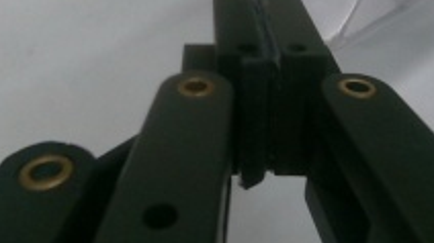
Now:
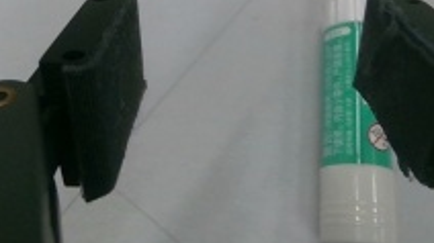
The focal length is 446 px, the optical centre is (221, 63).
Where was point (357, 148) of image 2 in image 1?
out of view
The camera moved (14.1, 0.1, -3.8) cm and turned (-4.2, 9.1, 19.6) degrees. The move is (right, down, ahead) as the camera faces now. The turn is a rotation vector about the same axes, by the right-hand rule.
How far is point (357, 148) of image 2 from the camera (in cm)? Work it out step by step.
In image 1: out of view, so can't triangulate
Estimated depth ~ 15.4 cm
